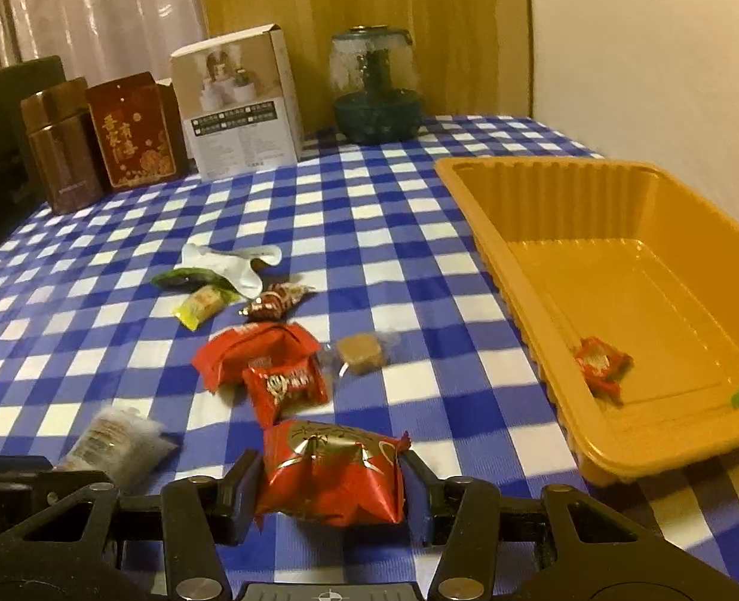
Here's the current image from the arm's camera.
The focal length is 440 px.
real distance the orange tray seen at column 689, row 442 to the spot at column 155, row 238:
465 mm
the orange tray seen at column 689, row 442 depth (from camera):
114 mm
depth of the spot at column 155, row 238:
425 mm
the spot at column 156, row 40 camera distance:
1204 mm
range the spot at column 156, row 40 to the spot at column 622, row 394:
1605 mm
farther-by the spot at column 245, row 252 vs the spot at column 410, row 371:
86 mm
